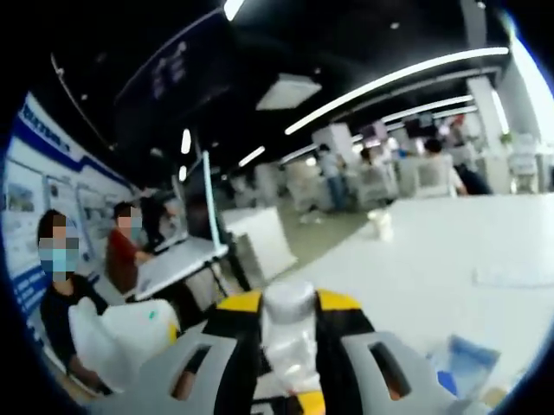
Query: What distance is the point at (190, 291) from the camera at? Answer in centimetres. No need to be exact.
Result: 119 centimetres from the camera.
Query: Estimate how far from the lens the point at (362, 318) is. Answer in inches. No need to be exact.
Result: Around 3 inches.
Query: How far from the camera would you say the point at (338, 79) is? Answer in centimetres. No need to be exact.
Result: About 268 centimetres.
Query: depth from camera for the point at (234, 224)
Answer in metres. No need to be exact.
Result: I'd estimate 1.75 metres.
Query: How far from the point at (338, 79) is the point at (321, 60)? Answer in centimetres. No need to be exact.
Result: Straight line: 72 centimetres.
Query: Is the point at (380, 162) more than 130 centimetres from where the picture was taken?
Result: yes
